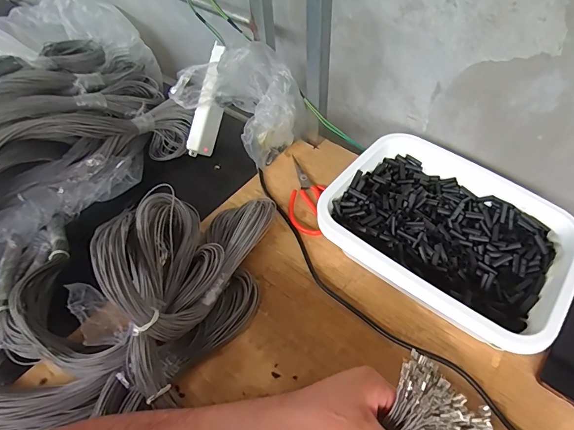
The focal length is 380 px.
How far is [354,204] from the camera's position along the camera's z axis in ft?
1.57

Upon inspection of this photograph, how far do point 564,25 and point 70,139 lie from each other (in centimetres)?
71.9

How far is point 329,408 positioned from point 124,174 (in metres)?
0.54

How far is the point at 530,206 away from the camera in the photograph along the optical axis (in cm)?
47.7

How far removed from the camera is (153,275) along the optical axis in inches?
17.38

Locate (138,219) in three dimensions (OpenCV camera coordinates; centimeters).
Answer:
(-17.1, 0.5, 45.5)

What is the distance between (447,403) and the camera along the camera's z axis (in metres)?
0.30

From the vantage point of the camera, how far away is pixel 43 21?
2.662 feet

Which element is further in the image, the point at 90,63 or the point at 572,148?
the point at 90,63

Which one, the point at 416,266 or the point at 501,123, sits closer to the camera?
the point at 416,266

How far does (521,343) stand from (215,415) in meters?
0.31

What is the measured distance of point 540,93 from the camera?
17.57 inches

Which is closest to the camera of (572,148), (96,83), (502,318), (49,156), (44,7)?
(502,318)

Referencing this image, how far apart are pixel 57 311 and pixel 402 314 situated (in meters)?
0.43

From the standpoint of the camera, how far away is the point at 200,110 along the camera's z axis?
2.250 feet

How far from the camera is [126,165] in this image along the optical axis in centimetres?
68.6

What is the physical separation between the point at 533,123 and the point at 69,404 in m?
0.64

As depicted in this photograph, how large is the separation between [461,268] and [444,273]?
34 millimetres

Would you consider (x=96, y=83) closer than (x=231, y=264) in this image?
No

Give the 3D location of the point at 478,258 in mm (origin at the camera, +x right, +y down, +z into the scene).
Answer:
(243, 55, 459)

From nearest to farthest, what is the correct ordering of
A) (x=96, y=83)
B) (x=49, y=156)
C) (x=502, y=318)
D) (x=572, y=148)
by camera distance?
1. (x=502, y=318)
2. (x=572, y=148)
3. (x=49, y=156)
4. (x=96, y=83)

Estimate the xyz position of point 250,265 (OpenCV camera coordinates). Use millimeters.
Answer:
(-49, 69, 521)

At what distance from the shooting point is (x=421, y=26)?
500mm
